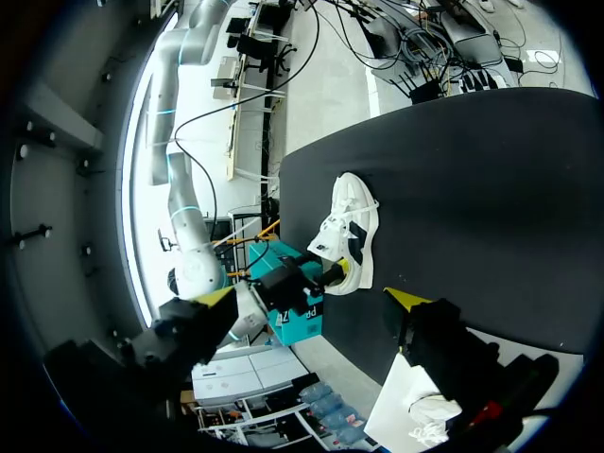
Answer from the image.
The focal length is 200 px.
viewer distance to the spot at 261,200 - 338.6 cm.
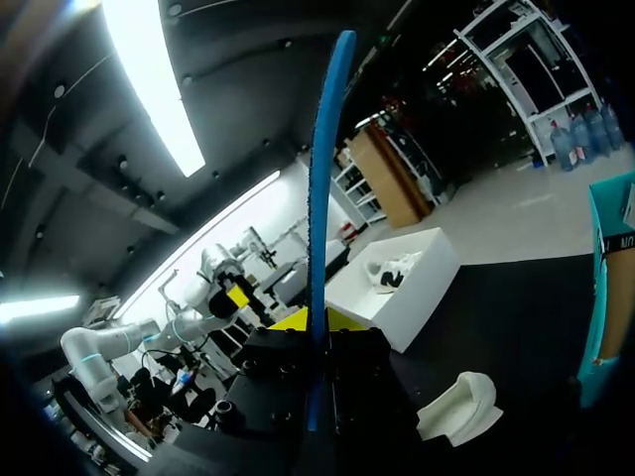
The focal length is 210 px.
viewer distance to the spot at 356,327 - 9.1 cm.
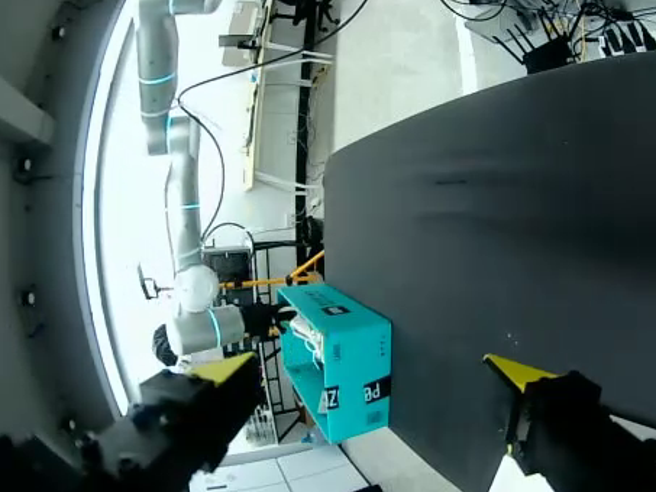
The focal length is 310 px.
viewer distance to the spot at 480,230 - 39.3 cm.
